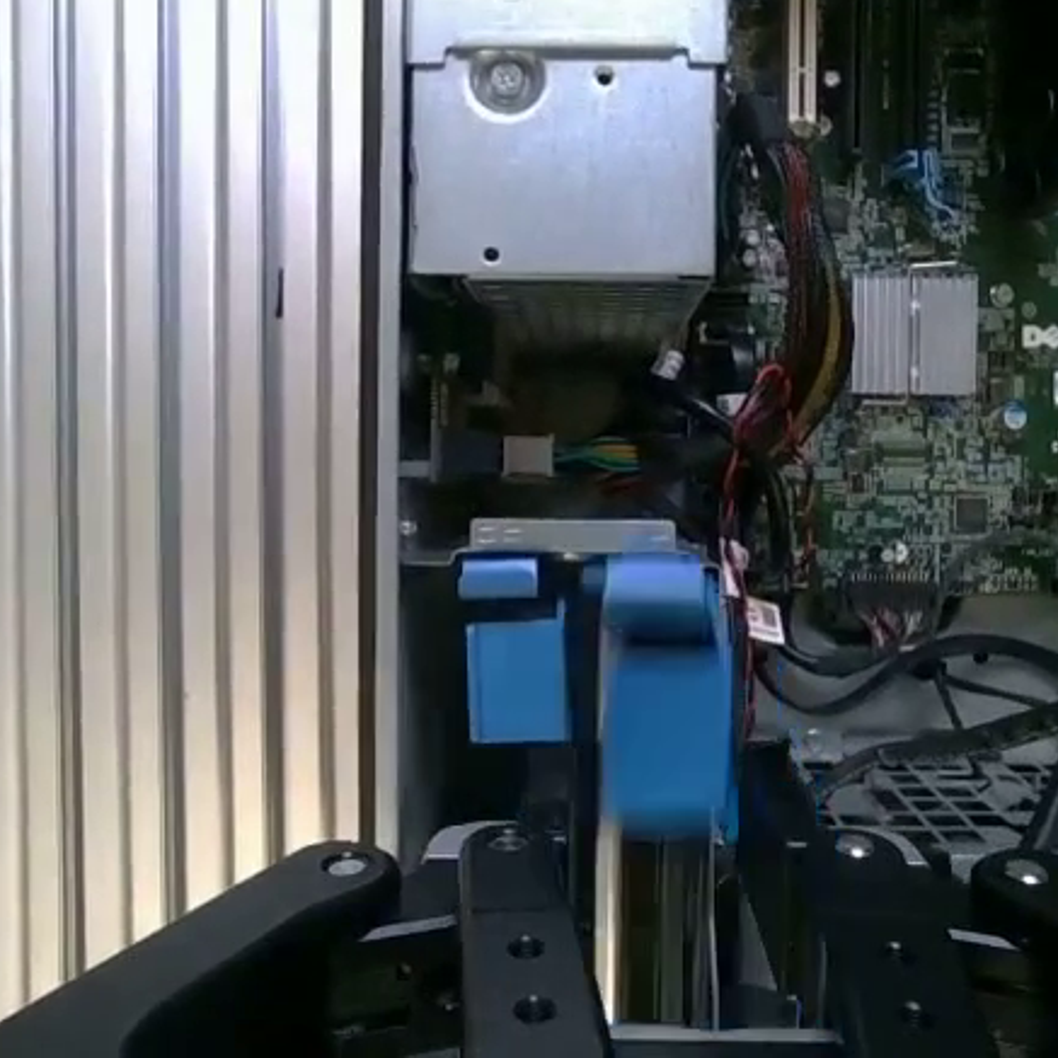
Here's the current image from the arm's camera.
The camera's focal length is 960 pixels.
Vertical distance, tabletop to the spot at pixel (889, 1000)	278 mm
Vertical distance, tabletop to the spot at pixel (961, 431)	22 mm
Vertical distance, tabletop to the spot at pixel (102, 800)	0 mm
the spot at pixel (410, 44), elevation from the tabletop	166 mm
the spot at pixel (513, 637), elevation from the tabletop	154 mm
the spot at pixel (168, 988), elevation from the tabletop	274 mm
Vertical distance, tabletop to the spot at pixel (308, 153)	0 mm
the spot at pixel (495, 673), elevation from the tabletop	154 mm
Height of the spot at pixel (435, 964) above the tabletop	256 mm
